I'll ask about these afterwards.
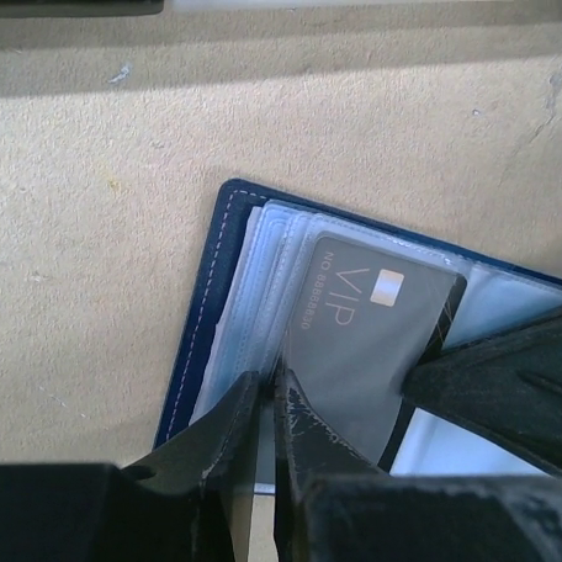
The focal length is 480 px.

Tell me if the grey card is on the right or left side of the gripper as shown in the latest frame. right
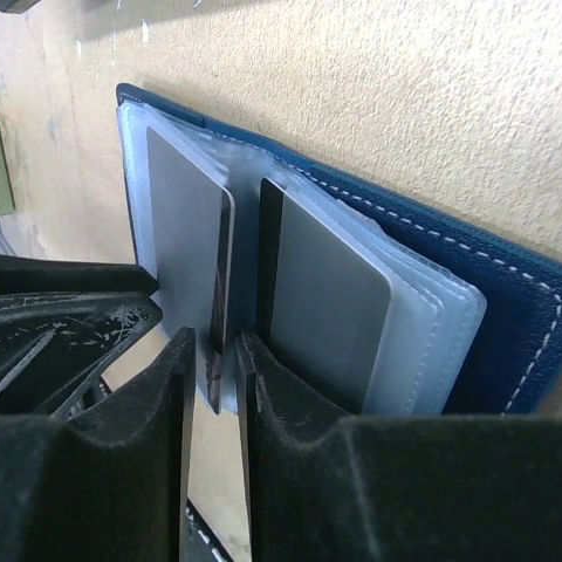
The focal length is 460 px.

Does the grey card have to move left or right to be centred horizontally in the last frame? right
